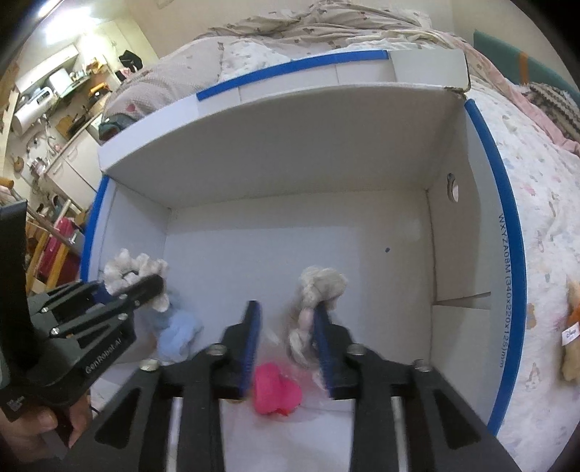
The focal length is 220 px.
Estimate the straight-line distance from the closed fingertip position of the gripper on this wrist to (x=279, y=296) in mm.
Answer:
80

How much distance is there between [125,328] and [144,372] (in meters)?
0.07

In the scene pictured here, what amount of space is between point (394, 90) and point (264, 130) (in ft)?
0.30

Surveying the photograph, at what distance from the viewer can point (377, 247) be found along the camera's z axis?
0.19 meters

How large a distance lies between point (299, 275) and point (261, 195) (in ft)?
0.32

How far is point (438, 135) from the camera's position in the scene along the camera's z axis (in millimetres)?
112

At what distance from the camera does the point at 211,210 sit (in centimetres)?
26.2

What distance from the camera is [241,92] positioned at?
0.30 metres

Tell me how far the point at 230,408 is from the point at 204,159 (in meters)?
0.24

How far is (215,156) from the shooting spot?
0.558 ft

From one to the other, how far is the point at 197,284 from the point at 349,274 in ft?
0.56

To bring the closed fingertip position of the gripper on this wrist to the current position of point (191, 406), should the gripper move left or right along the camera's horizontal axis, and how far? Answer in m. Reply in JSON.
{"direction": "left", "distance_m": 0.030}

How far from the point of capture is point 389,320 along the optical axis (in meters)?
0.17

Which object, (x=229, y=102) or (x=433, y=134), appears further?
(x=229, y=102)

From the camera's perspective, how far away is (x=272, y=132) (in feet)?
0.46

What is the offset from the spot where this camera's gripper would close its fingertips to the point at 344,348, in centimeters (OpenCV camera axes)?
(2.2, 0.2, -4.7)

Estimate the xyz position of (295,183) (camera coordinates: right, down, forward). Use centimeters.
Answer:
(0.7, -6.5, 20.7)

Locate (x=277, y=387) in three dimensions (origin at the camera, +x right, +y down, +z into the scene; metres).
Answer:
(-0.009, 0.113, 0.161)

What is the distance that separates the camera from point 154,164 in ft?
0.58

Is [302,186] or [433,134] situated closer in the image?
[433,134]

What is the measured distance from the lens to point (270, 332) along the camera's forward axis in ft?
0.66

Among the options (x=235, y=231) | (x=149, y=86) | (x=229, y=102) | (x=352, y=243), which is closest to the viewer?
(x=352, y=243)

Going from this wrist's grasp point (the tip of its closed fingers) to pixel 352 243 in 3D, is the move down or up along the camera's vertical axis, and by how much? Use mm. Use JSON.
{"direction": "up", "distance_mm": 44}

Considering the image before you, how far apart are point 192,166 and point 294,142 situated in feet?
0.33

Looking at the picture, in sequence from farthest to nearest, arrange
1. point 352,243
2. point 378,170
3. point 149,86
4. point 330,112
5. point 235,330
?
point 149,86 > point 352,243 > point 378,170 > point 330,112 > point 235,330

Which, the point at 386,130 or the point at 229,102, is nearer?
the point at 386,130

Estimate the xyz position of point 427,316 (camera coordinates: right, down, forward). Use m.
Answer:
(0.120, 0.056, 0.161)
